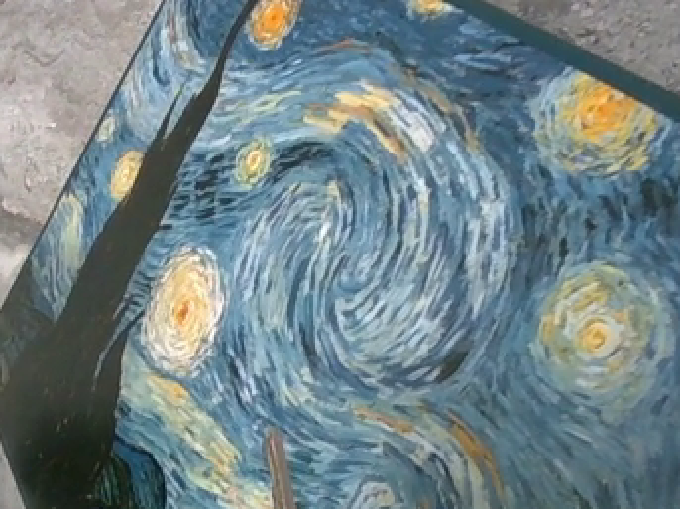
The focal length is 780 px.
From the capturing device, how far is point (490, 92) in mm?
113

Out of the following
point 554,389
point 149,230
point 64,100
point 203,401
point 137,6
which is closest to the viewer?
point 554,389

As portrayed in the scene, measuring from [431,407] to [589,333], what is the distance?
2.3 cm

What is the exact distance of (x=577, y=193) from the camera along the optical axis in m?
0.104

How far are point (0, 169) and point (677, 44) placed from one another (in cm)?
33.0

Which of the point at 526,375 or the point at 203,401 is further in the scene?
the point at 203,401

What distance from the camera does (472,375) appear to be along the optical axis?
10.4 centimetres

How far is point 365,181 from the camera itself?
12.3 centimetres

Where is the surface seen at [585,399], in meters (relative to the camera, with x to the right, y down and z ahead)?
(0.030, 0.018, 0.095)

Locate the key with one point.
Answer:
(286, 508)

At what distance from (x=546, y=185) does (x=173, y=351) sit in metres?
0.074

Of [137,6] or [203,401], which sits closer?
[203,401]

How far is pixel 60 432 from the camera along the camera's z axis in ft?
0.534

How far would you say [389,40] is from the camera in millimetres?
126

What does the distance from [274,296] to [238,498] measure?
0.034 meters

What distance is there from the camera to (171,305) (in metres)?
0.147

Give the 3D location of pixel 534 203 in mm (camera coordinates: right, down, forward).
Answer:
(26, -7, 106)

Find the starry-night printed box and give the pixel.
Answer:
(520, 290)

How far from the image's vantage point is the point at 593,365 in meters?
0.096
